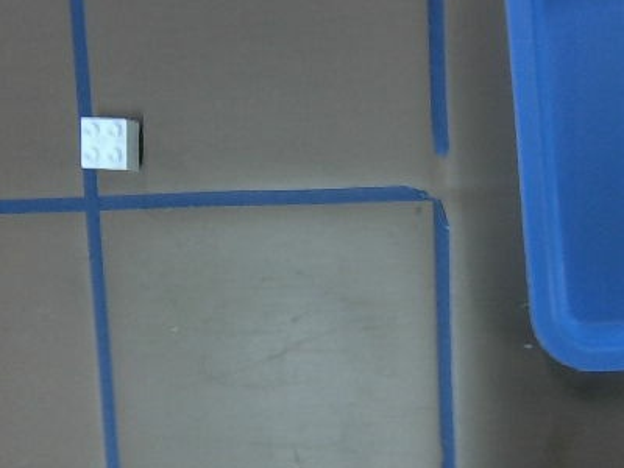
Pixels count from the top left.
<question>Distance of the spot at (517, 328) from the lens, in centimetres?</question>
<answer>46.1cm</answer>
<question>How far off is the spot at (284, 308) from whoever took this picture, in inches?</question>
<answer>19.4in</answer>
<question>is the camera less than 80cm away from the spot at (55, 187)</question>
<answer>Yes</answer>
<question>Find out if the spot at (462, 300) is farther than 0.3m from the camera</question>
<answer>Yes</answer>
